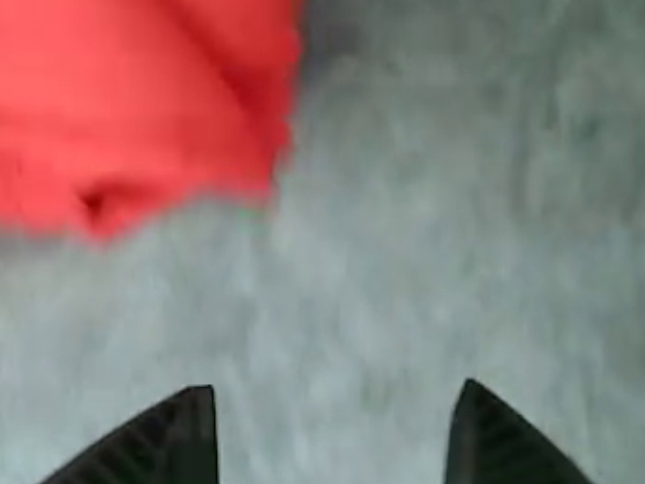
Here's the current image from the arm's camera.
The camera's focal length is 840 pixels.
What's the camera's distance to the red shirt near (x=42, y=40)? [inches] Its depth is about 6.1 inches.
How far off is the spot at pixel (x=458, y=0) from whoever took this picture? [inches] Approximately 7.5 inches.
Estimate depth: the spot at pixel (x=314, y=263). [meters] Estimated at 0.201 meters.
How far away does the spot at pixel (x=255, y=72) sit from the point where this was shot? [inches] Estimated at 6.5 inches.
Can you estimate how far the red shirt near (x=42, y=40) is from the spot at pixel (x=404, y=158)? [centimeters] About 8.4 centimeters apart.
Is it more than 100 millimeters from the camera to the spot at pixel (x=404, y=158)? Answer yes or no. Yes.
